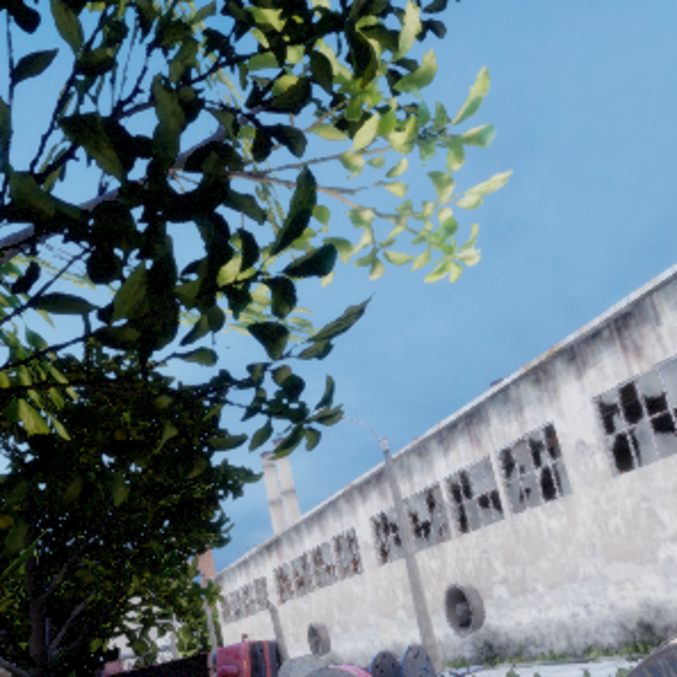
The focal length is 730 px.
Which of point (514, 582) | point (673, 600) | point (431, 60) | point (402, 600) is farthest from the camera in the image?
point (402, 600)

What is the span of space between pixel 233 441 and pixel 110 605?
878 centimetres

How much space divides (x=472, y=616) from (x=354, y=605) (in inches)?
526

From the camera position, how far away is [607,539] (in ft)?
71.0

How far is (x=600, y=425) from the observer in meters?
22.2

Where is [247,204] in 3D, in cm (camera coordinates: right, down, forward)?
(-29, -43, 260)

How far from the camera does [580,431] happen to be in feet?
75.1

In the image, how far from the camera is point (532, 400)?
25149 mm

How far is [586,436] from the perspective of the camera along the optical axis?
74.1ft

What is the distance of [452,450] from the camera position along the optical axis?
29968 mm

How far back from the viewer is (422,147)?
132 inches

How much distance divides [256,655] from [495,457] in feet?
60.2

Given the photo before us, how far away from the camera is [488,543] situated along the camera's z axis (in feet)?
90.4

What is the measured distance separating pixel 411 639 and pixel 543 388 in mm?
16016

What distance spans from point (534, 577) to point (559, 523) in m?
2.70

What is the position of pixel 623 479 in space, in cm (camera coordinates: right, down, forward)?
(874, 434, 2109)

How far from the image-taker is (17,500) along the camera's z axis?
8.71 feet

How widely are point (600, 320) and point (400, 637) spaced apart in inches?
817

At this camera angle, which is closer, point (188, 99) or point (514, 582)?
point (188, 99)

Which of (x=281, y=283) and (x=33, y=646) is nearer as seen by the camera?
(x=281, y=283)

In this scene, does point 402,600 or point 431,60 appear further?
point 402,600

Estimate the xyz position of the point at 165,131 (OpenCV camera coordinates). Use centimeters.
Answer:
(-44, -53, 211)

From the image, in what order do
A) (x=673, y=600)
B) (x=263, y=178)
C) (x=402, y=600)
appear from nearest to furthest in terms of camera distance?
1. (x=263, y=178)
2. (x=673, y=600)
3. (x=402, y=600)
